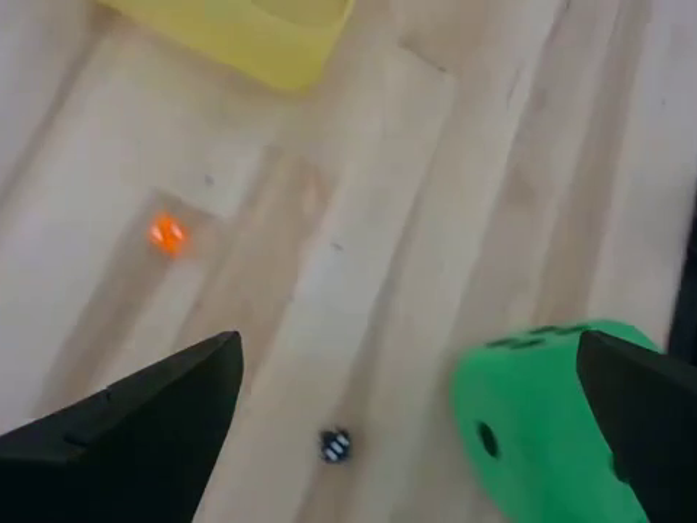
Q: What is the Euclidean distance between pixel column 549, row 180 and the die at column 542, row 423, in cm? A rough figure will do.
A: About 17 cm.
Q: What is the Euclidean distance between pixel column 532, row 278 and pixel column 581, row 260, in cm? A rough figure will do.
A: About 4 cm.
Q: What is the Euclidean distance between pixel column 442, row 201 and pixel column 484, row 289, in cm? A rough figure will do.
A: About 6 cm.
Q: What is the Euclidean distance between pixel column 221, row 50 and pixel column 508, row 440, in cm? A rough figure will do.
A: About 25 cm.
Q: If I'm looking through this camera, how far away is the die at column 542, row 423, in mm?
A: Around 184 mm.
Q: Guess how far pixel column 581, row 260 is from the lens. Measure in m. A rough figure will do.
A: Depth: 0.29 m.
